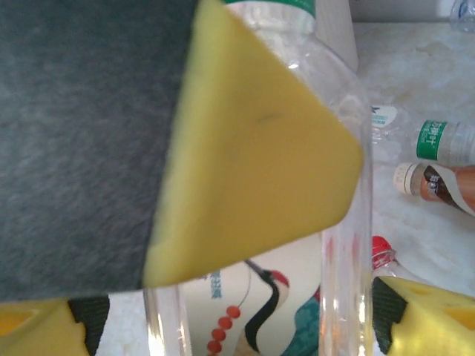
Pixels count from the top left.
Hooking the white cap at pixel (403, 173) and towing it leftward across the picture would take it which way, toward the centre or away from the centre?
Toward the centre.
Suppose you stand behind the camera facing the same way. Which shoulder, right or left, is the white cap at pixel (403, 173) closer to?
Right.
